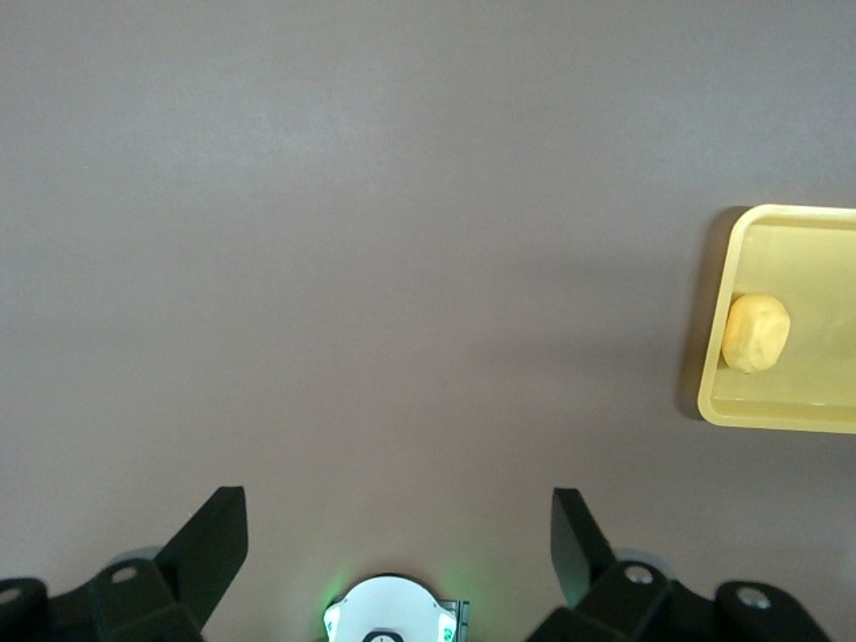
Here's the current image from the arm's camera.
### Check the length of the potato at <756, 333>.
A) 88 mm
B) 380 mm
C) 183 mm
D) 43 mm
A

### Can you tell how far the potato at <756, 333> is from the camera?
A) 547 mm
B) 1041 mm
A

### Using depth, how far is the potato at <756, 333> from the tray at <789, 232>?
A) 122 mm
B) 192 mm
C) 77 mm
A

